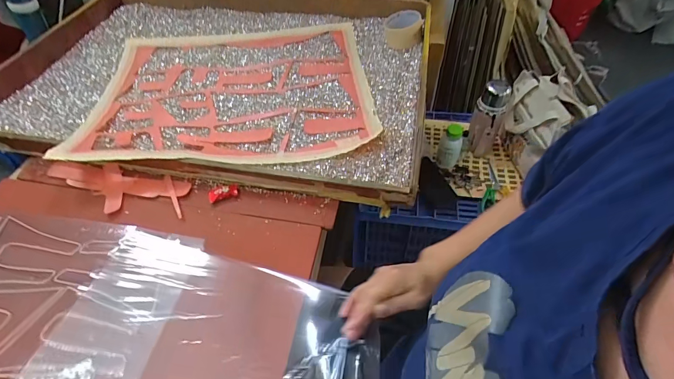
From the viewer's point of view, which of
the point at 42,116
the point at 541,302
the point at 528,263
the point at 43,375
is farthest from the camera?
the point at 42,116

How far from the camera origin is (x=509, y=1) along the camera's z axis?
1223mm

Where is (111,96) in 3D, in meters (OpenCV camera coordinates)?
(-0.488, -0.201, 0.786)

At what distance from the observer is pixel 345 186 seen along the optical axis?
1.919 feet

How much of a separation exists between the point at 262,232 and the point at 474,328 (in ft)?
1.263

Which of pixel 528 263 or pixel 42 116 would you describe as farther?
pixel 42 116

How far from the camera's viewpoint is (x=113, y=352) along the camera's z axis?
1.522ft

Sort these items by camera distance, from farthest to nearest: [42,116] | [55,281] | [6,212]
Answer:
[42,116]
[6,212]
[55,281]

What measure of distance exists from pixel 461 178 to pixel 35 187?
0.948 metres

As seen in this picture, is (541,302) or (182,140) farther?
(182,140)

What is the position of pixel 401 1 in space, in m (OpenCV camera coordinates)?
(0.153, -0.445, 0.858)

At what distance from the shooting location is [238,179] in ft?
2.062

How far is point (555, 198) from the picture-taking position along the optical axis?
0.907 feet

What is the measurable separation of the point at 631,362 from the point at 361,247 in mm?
837

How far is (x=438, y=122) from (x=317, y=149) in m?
0.594

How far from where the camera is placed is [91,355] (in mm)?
460

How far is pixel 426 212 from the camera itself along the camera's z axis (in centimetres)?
95.0

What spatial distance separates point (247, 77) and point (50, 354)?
0.627m

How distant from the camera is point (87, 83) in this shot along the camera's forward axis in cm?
85.3

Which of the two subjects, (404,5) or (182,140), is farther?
(404,5)

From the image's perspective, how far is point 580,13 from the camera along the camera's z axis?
1893mm

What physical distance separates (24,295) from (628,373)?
672 millimetres

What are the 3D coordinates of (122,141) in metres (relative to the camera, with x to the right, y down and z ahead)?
(-0.412, -0.092, 0.697)
